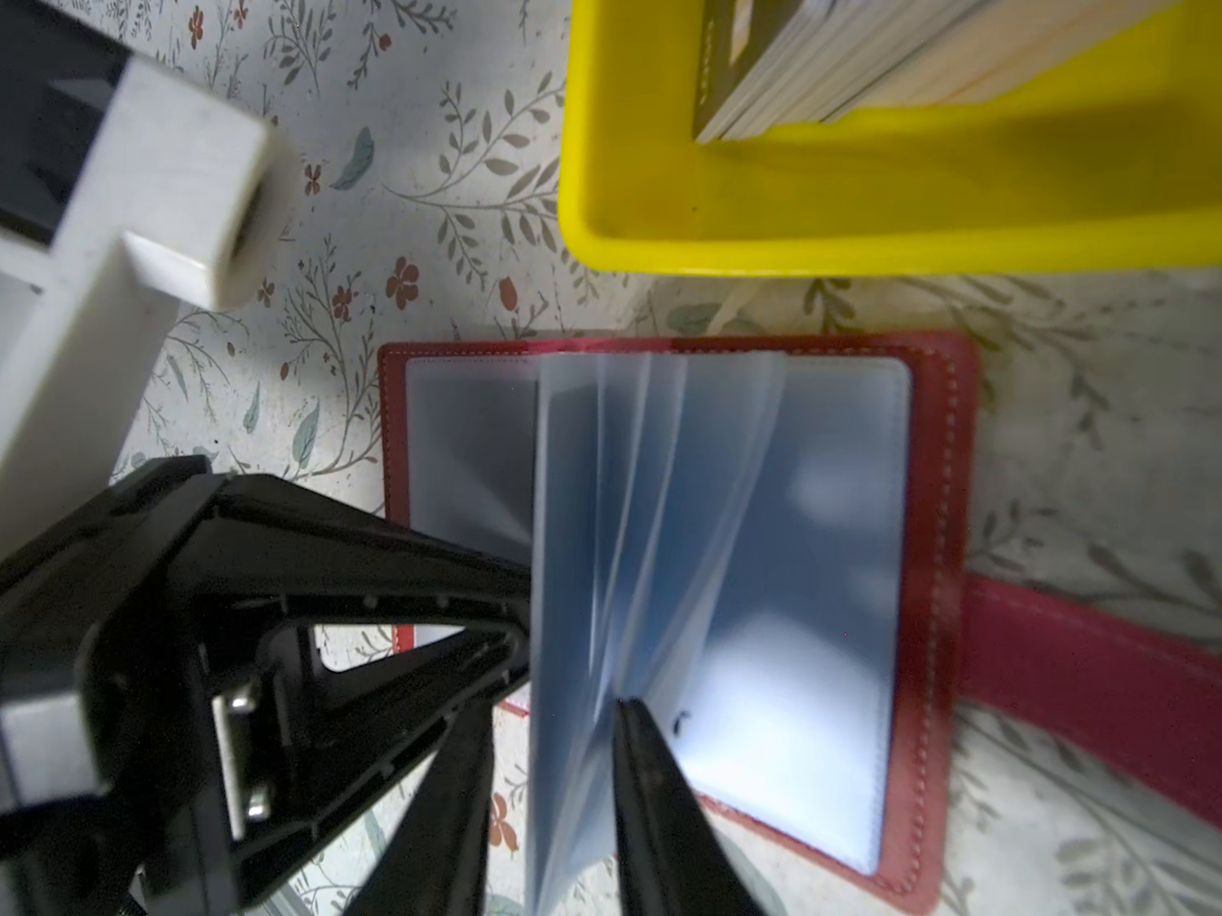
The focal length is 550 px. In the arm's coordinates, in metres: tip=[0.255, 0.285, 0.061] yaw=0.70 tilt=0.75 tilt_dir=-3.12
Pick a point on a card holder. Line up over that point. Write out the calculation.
Card holder: at (934, 532)
Where the gripper would land: (561, 732)
Gap right in the image ≈ 0.051 m
Gap up in the image ≈ 0.031 m
Image right, in the arm's axes = (cos(yaw), sin(yaw)) = (cos(0.70), sin(0.70)) = (0.765, 0.644)
Image up, in the arm's axes = (-sin(yaw), cos(yaw)) = (-0.644, 0.765)
Move = gap right × image right + gap up × image up = 0.051 × (0.765, 0.644) + 0.031 × (-0.644, 0.765) = (0.019, 0.057) m
Goal = tip + move = (0.255, 0.285) + (0.019, 0.057) = (0.274, 0.342) m
Distance to move = √(0.019² + 0.057²) = 0.060 m
Lined up before moving (within 0.02 m)? 0.060 ≥ 0.02, so no
